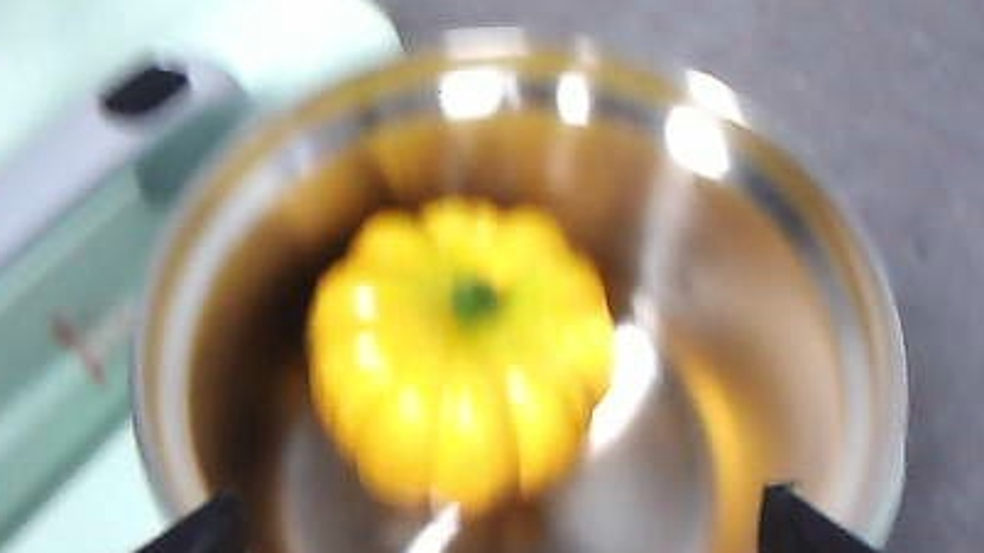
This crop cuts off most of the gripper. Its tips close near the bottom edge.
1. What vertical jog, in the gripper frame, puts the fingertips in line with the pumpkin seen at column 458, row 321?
Down by 36 mm.
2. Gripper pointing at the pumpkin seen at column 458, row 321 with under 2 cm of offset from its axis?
No.
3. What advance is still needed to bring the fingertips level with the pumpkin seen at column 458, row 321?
Approx. 137 mm.
